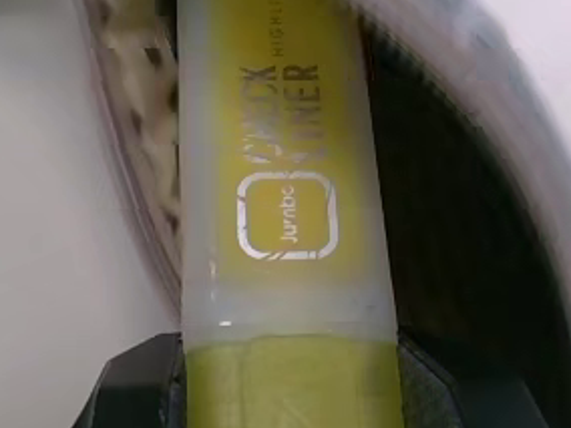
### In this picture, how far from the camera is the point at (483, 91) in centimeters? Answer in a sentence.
The point at (483, 91) sits about 9.0 cm away.

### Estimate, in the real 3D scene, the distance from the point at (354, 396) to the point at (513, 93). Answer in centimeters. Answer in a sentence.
It's about 3.7 cm.

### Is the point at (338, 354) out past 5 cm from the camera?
yes

